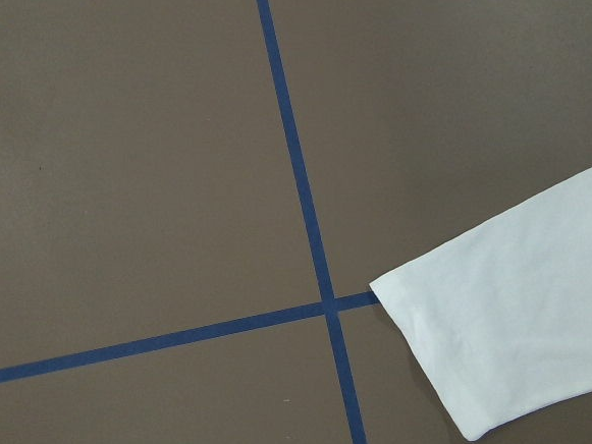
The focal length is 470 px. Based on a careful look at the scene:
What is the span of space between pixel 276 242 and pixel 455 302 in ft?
0.462

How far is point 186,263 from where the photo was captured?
14.35 inches

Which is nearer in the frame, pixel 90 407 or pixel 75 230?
pixel 90 407

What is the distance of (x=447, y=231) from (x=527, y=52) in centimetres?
16.8

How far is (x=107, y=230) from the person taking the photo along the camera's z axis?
37.2 cm

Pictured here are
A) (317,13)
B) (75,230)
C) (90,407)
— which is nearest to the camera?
(90,407)

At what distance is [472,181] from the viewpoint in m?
0.371

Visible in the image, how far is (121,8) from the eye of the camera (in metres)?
0.416

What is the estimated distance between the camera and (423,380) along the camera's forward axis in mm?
340

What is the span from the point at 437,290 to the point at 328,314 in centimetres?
8.3

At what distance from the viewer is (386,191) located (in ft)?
1.219

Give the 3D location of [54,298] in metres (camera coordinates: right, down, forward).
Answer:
(-0.186, 0.059, 0.362)

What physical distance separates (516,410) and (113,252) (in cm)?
31.9

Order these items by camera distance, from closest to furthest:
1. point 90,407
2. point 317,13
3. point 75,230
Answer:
point 90,407, point 75,230, point 317,13

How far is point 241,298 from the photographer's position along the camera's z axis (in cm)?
35.7

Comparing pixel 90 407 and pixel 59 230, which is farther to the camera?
pixel 59 230

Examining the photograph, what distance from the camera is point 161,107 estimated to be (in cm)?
39.4

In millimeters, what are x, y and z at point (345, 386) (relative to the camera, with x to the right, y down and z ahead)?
(36, 119, 341)

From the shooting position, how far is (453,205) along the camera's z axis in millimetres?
368

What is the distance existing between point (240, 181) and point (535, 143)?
0.234 m

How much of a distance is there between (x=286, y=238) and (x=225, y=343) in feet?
0.299

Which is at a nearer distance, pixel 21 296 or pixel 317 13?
pixel 21 296

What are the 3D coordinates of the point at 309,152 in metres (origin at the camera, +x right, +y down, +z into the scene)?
(0.011, -0.056, 0.381)
